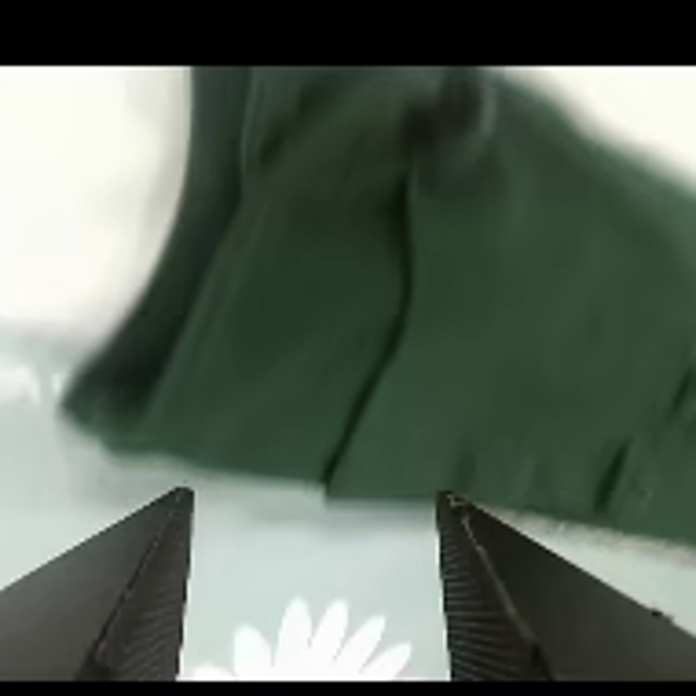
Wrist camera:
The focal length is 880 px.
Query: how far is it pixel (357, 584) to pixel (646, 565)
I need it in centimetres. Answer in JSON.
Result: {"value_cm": 17.2}
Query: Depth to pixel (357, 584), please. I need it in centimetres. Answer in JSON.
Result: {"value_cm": 33.9}
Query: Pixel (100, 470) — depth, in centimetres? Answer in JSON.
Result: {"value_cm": 27.9}
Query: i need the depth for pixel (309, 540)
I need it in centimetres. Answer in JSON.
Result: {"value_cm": 32.5}
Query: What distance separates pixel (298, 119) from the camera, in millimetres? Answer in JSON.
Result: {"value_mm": 299}
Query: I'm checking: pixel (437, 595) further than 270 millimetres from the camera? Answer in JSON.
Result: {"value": true}
